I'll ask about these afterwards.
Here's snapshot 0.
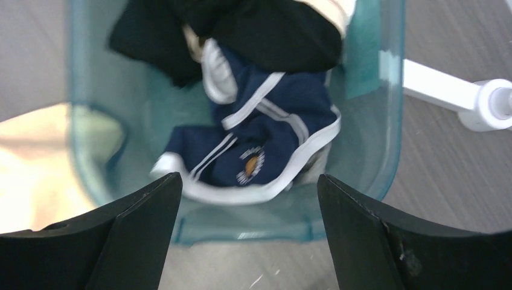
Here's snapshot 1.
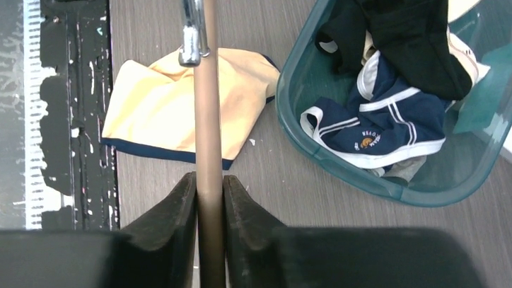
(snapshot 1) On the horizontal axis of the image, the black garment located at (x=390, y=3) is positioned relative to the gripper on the right.
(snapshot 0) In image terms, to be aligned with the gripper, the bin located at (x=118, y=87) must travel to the right.
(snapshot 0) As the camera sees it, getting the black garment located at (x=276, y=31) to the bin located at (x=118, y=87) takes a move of 154 millimeters to the left, 32 millimeters down and 53 millimeters forward.
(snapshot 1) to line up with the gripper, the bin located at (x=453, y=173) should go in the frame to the left.
